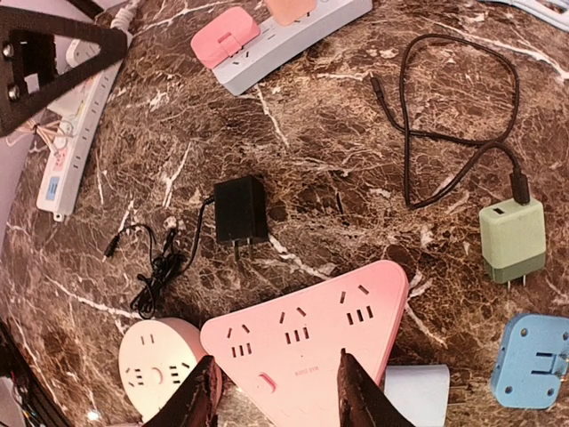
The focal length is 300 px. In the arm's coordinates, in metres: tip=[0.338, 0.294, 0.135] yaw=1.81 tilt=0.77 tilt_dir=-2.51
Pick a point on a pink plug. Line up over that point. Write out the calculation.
Pink plug: pixel (234, 28)
Going straight down, the gripper lands at: (329, 333)
Error right in the image ≈ -0.070 m
Error up in the image ≈ 0.259 m
Image right, in the arm's axes = (cos(yaw), sin(yaw)) = (cos(1.81), sin(1.81)) = (-0.237, 0.972)
Image up, in the arm's axes = (-sin(yaw), cos(yaw)) = (-0.972, -0.237)
Move = error right · image right + error up · image up = -0.070 · (-0.237, 0.972) + 0.259 · (-0.972, -0.237) = (-0.235, -0.129) m
Target = tip + move = (0.338, 0.294) + (-0.235, -0.129) = (0.103, 0.165) m
Length of the move = √((-0.235)² + (-0.129)²) = 0.268 m
Lined up to begin with (within 0.02 m)? 0.268 ≥ 0.02, so no
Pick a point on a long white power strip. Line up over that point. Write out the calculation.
Long white power strip: pixel (279, 44)
Going straight down, the gripper lands at: (329, 333)
Error right in the image ≈ -0.031 m
Error up in the image ≈ 0.237 m
Image right, in the arm's axes = (cos(yaw), sin(yaw)) = (cos(1.81), sin(1.81)) = (-0.237, 0.972)
Image up, in the arm's axes = (-sin(yaw), cos(yaw)) = (-0.972, -0.237)
Move = error right · image right + error up · image up = -0.031 · (-0.237, 0.972) + 0.237 · (-0.972, -0.237) = (-0.223, -0.086) m
Target = tip + move = (0.338, 0.294) + (-0.223, -0.086) = (0.115, 0.208) m
Length of the move = √((-0.223)² + (-0.086)²) = 0.239 m
Lined up to begin with (within 0.02 m)? 0.239 ≥ 0.02, so no
